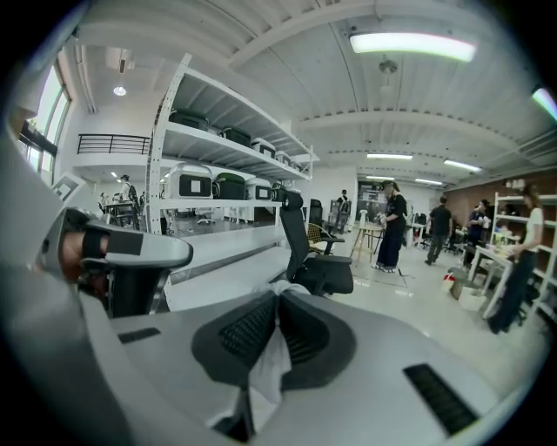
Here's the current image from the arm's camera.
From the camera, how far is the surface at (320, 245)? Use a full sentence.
Looking through the camera, the surface at (320, 245) is about 1.773 meters away.
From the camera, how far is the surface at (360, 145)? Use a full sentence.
The distance from the camera to the surface at (360, 145) is 3.154 meters.
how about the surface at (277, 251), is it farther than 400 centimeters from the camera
No.
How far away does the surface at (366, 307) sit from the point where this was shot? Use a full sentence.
The surface at (366, 307) appears at a camera distance of 1.172 meters.
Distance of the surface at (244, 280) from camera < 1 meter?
No.
